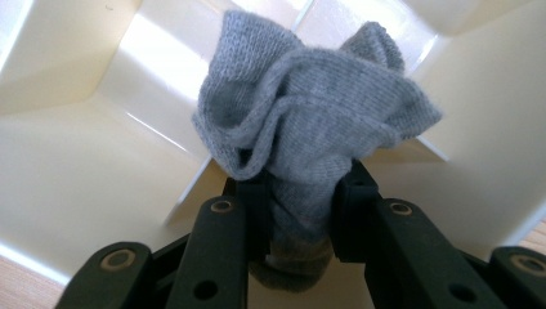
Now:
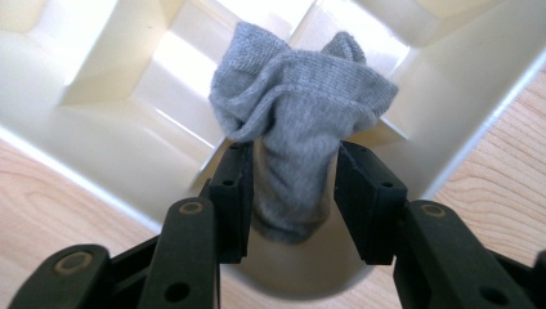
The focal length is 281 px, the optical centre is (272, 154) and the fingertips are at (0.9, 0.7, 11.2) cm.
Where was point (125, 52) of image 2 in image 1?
[76, 42]
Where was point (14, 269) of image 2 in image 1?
out of view
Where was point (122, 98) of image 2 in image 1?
[81, 100]
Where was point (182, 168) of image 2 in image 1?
[157, 194]
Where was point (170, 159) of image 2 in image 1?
[144, 179]
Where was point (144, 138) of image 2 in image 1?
[110, 155]
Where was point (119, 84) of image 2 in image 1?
[73, 83]
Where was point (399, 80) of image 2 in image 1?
[424, 77]
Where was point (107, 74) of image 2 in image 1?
[52, 71]
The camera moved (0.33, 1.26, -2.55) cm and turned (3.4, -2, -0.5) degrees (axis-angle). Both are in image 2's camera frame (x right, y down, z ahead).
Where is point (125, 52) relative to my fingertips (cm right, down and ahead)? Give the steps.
Same point in image 1: (76, 42)
Lens distortion: small
Corrected for the turn = (76, 42) rotated by (-3.4, 2, 0.5) degrees = (95, 62)
Disparity in x = 95 - 125 = -30 px
Pixels from centre = 95 - 272 = -177 px
Depth = (focal length * move right - pixels from centre * move ahead) / disparity = (281 * 0.33 - (-177) * (-2.55)) / (-30) = (92.73 - 451.35) / (-30) = -358.62 / (-30) = 12.0 cm
Right of the camera = (x - centre x) * depth / focal length = (125 - 272) * 12.0 / 281 = -6.3 cm
Down from the camera = (y - centre y) * depth / focal length = (52 - 154) * 12.0 / 281 = -4.4 cm
Offset = (right, down, depth) - fingertips = (-6.3, -4.4, 12.0) - (0.9, 0.7, 11.2) = (-7.2, -5.1, 0.8) cm
Between the fingers? no
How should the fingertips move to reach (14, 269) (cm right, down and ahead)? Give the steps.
Same point in image 1: out of view, so can't triangulate
Estimated depth ~ 17.3 cm
Right of the camera ~ -16.0 cm
Down from the camera ~ 7.2 cm
Offset = (right, down, depth) - fingertips = (-16.0, 7.2, 17.3) - (0.9, 0.7, 11.2) = (-16.9, 6.5, 6.1) cm
Between the fingers? no
